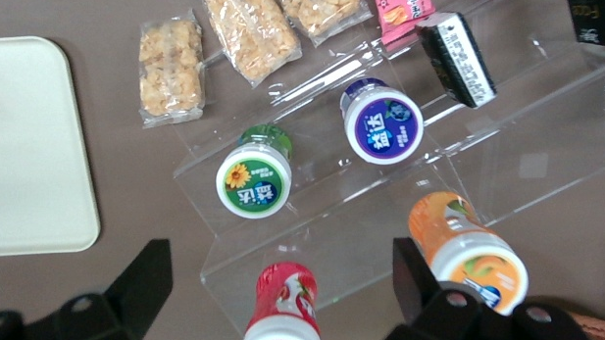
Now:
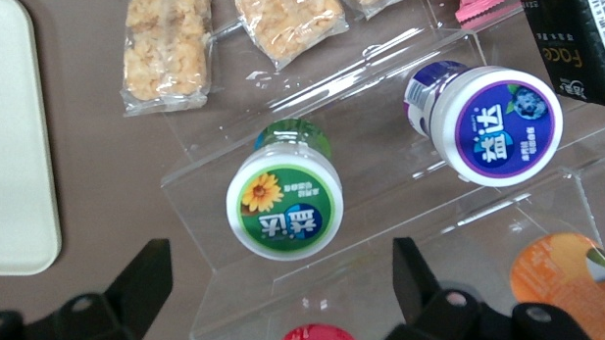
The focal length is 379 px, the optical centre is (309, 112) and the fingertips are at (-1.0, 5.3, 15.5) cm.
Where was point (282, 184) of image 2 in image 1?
[250, 170]
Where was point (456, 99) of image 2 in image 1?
[354, 110]
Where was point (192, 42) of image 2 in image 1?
[189, 71]
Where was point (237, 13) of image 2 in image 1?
[221, 45]
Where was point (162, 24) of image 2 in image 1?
[166, 59]
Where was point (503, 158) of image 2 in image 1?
[387, 146]
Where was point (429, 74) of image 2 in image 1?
[353, 89]
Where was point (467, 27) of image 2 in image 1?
[389, 48]
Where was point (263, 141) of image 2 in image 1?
[242, 142]
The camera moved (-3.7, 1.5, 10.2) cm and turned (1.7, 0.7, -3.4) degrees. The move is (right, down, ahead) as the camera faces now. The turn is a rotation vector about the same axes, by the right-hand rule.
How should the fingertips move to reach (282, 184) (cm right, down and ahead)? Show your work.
Same point in image 1: (250, 170)
Lens distortion: small
Without the rotation = (250, 170) rotated by (-1.7, -0.7, 3.4) degrees = (241, 178)
Parallax in x = 241 - 282 = -41 px
Pixels from centre = 241 - 309 = -68 px
Depth = (focal length × move right - pixels from centre × move ahead) / parallax = (379 × (-3.7) - (-68) × 10.2) / (-41) = (-1402.3 - (-693.6)) / (-41) = -708.7 / (-41) = 17.3 cm
Right of the camera = (x - centre x) × depth / focal length = (282 - 309) × 17.3 / 379 = -1.2 cm
Down from the camera = (y - centre y) × depth / focal length = (184 - 112) × 17.3 / 379 = 3.3 cm
Offset = (right, down, depth) - fingertips = (-1.2, 3.3, 17.3) - (-1.0, 5.3, 15.5) = (-0.2, -2.0, 1.8) cm
If I closed now, would that point be between the fingertips? no
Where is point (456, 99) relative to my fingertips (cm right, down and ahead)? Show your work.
Same point in image 1: (354, 110)
Lens distortion: small
Without the rotation = (354, 110) rotated by (-1.7, -0.7, 3.4) degrees = (349, 124)
Parallax in x = 349 - 456 = -107 px
Pixels from centre = 349 - 309 = 40 px
Depth = (focal length × move right - pixels from centre × move ahead) / parallax = (379 × (-3.7) - 40 × 10.2) / (-107) = (-1402.3 - 408) / (-107) = -1810.3 / (-107) = 16.9 cm
Right of the camera = (x - centre x) × depth / focal length = (456 - 309) × 16.9 / 379 = 6.6 cm
Down from the camera = (y - centre y) × depth / focal length = (99 - 112) × 16.9 / 379 = -0.6 cm
Offset = (right, down, depth) - fingertips = (6.6, -0.6, 16.9) - (-1.0, 5.3, 15.5) = (7.6, -5.9, 1.4) cm
If I closed now, would that point be between the fingertips? no
